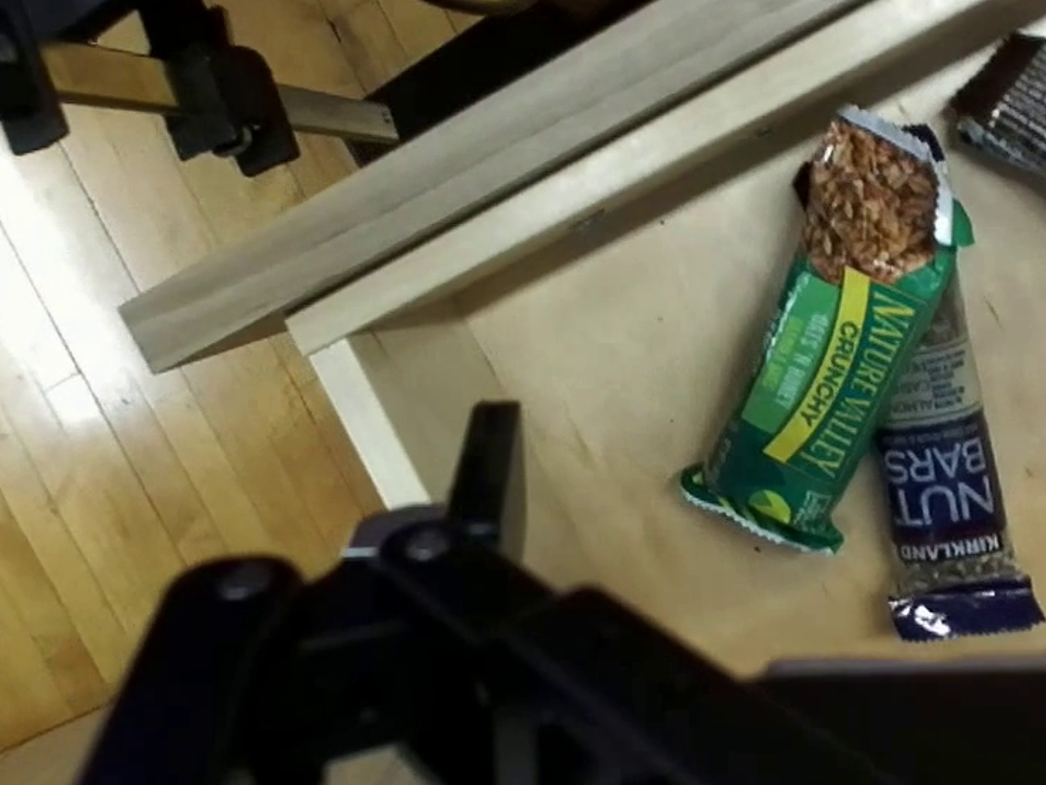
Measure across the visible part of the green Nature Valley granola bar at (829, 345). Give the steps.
Real size ≈ 13.7 cm
Opposite edges: (753, 532), (920, 126)
Size in the image = √((920 - 753)² + (532 - 126)²) = 439 px
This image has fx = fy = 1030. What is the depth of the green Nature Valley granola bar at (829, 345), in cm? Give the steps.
Distance from the camera = focal length · real size / size in the image = 1030 · 13.7 / 439 = 32.1 cm
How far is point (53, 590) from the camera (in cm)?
124.5
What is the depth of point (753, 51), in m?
0.233
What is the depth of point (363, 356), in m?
0.281
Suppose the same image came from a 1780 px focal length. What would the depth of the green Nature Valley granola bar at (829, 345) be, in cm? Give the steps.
Distance from the camera = focal length · real size / size in the image = 1780 · 13.7 / 439 = 55.5 cm
